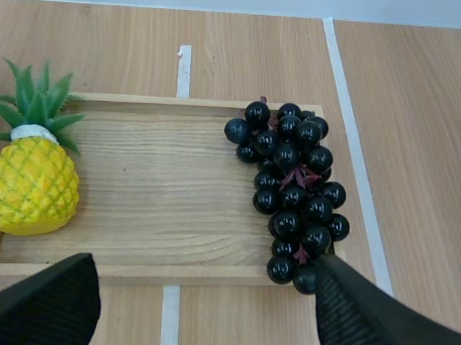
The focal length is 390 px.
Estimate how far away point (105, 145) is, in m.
0.333
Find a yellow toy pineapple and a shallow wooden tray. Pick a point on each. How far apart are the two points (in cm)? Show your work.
Yellow toy pineapple: pixel (31, 179), depth: about 25.0 cm
Shallow wooden tray: pixel (166, 216), depth: about 30.8 cm
Offset in the image plane: about 8.0 cm
Depth offset = 30.8 - 25.0 = 5.8 cm
Distance = sqrt(offset in the image plane^2 + depth offset^2) = sqrt(8.0^2 + 5.8^2) = 9.9 cm
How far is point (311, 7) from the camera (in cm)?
45.2
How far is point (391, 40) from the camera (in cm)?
45.8
